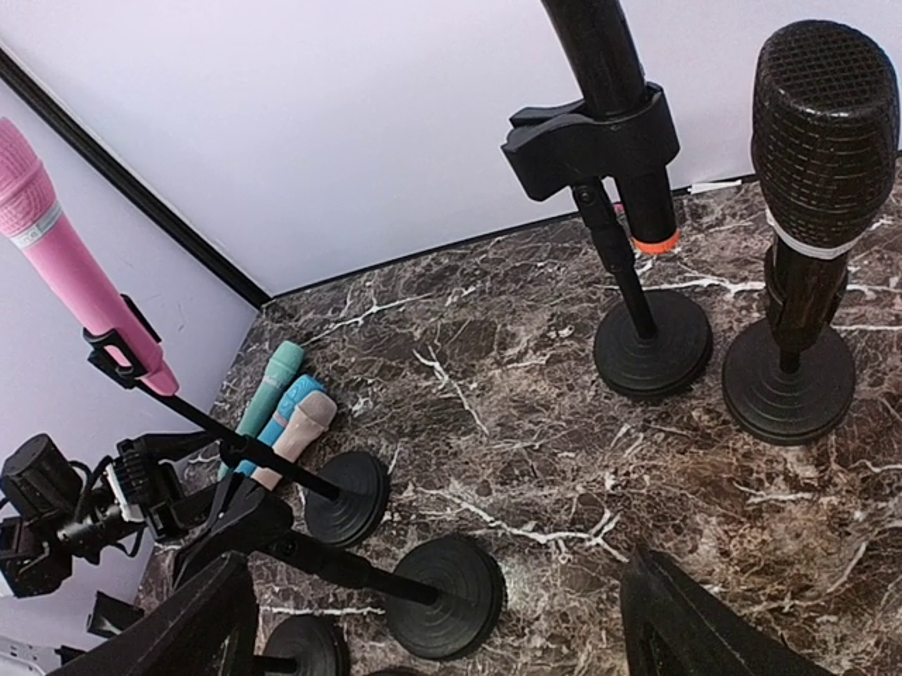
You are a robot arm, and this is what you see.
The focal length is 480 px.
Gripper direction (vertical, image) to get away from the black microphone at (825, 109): down.
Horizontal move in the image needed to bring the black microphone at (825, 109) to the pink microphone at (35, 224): left.
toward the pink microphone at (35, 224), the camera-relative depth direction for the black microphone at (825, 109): farther
